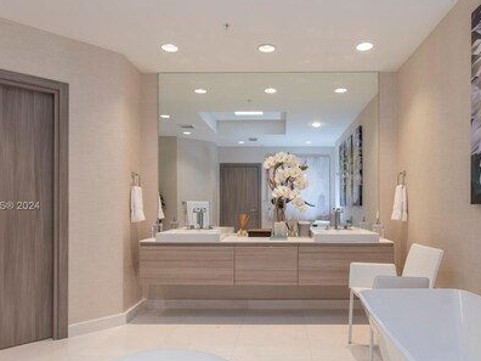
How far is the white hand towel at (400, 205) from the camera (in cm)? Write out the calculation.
Opposite edges: (399, 184), (399, 220)
Actual size ≈ 33.6 cm
Apparent size = 220 - 184 = 36 px
Focal length ≈ 370 px
Depth = focal length · actual size / apparent size = 370 · 33.6 / 36 = 345.3 cm
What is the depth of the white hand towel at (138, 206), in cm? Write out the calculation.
Opposite edges: (136, 185), (138, 222)
Actual size ≈ 35.5 cm
Apparent size = √((138 - 136)² + (222 - 185)²) = 37 px
Depth = focal length · actual size / apparent size = 370 · 35.5 / 37 = 355.0 cm
